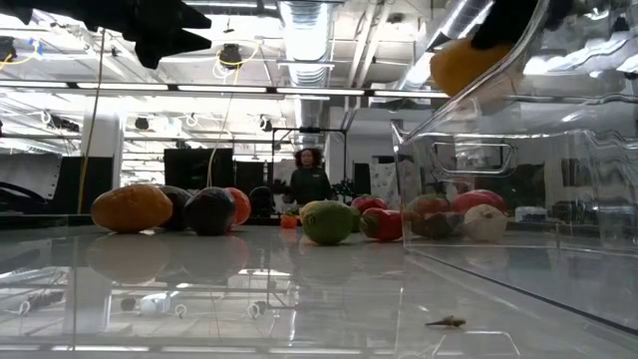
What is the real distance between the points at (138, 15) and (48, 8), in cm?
9.7
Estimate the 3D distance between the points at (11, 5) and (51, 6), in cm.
3.6
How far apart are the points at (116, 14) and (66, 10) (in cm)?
5.9
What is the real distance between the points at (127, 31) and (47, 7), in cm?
8.4
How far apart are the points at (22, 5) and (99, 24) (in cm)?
7.5
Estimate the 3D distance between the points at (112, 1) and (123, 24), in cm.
2.5
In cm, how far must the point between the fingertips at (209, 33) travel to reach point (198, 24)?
3.3
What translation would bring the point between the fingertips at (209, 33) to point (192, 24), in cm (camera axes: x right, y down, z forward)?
-0.9, 0.5, -3.7
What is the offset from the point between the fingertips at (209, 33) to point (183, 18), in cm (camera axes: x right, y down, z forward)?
-1.8, 0.1, -4.3
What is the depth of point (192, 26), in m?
0.410
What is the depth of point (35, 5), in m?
0.381
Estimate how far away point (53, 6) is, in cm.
38.0
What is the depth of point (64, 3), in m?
0.377
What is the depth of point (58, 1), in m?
0.375
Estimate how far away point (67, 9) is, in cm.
38.3
